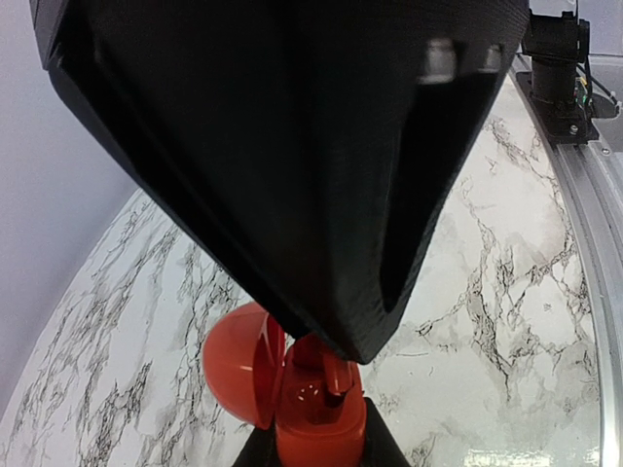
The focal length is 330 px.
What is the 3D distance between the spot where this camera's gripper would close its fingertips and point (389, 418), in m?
0.125

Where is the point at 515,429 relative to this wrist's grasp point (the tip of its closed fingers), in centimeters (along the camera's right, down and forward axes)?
(12.0, 6.3, 6.0)

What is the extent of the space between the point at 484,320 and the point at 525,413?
7.4 cm

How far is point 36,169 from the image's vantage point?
1.423ft

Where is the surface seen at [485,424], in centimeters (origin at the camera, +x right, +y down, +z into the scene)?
(10.4, 11.4, 16.4)

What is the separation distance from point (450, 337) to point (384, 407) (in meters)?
0.067

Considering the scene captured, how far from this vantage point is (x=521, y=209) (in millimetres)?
256

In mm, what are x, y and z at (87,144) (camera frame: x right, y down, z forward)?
(-463, -192, 530)

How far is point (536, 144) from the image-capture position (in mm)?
299

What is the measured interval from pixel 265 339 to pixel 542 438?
0.190 metres

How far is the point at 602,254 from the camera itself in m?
0.199

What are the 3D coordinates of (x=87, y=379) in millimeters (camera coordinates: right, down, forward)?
(-276, 168, 302)

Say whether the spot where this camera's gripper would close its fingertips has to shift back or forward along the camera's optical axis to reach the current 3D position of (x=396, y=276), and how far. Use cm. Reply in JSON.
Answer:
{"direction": "back", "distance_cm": 2.8}

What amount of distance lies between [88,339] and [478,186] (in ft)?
1.645

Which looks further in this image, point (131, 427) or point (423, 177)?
point (131, 427)

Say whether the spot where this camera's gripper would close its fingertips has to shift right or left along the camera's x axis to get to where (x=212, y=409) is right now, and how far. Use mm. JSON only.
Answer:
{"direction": "left", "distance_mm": 87}

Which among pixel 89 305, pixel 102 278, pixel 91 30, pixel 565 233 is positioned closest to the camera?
pixel 91 30

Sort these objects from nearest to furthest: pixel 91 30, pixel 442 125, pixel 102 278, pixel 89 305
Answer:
pixel 91 30
pixel 442 125
pixel 89 305
pixel 102 278

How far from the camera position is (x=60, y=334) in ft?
1.258

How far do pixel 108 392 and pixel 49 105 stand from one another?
0.531m

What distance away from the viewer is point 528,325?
0.193 m

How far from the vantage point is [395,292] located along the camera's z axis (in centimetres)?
6.6

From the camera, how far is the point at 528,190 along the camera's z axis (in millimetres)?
266

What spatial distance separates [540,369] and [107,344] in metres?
0.435

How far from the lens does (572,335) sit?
0.567 feet

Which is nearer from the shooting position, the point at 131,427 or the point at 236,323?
the point at 236,323

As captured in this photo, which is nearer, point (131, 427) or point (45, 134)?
point (131, 427)
